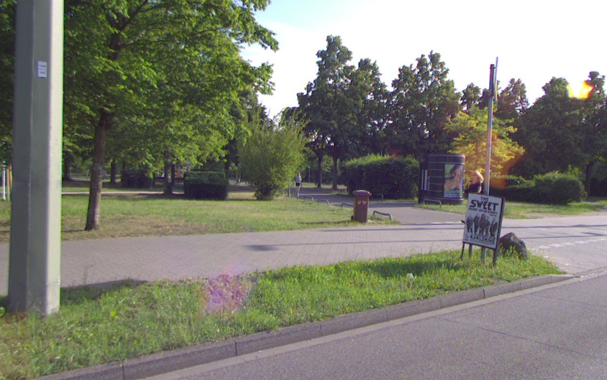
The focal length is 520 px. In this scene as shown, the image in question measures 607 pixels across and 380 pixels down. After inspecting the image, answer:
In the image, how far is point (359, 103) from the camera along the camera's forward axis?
4587cm

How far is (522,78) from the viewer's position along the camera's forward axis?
175ft

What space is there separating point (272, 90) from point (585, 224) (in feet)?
39.0

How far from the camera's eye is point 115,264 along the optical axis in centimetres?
746

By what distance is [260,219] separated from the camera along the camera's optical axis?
1453cm

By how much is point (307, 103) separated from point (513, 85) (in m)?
22.3

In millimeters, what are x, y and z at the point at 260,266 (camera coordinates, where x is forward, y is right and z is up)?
(7735, -630, -1083)

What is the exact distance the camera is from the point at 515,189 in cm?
3950

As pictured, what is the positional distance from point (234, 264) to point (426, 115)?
147ft

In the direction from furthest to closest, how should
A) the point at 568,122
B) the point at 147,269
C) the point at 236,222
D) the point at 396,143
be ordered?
the point at 568,122
the point at 396,143
the point at 236,222
the point at 147,269

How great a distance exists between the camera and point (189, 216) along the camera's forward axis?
1533 centimetres

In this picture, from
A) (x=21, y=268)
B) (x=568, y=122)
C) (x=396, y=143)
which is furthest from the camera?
(x=568, y=122)

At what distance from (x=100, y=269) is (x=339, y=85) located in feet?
144

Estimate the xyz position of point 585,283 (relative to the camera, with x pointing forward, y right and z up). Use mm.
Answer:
(8159, 4469, -1417)

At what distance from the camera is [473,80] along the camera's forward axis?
5227cm

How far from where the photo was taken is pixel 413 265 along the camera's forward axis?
8.27 m

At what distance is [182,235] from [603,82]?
5629 cm

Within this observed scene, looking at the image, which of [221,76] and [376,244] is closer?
[376,244]

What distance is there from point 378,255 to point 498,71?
11.6ft

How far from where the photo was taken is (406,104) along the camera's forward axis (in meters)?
51.3

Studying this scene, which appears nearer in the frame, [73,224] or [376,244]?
[376,244]

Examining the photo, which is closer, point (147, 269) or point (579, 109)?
point (147, 269)

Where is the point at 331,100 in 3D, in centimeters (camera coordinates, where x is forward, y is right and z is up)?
(4675, 249, 770)
